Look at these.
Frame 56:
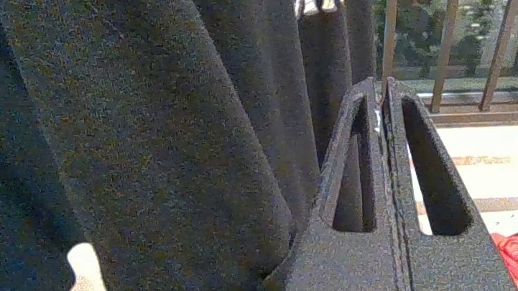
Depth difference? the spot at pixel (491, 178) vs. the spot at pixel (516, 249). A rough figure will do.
approximately 37 centimetres
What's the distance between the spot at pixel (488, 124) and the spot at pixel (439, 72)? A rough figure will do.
approximately 20 centimetres
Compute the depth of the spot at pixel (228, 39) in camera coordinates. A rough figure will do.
approximately 23 centimetres
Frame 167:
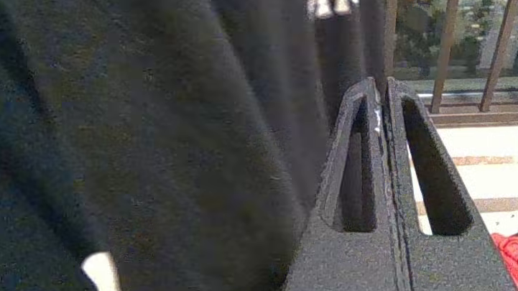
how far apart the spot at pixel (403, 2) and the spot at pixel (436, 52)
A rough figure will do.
approximately 16 centimetres
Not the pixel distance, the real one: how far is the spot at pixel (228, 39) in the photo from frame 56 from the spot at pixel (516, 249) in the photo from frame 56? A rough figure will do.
approximately 79 centimetres
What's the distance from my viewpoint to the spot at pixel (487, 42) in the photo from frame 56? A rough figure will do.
approximately 99 centimetres
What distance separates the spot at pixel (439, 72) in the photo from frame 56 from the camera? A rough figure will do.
approximately 107 centimetres
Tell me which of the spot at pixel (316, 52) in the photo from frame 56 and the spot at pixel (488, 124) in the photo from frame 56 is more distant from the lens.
the spot at pixel (488, 124) in the photo from frame 56
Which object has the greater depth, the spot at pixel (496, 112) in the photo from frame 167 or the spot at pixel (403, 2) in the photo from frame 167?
the spot at pixel (496, 112) in the photo from frame 167
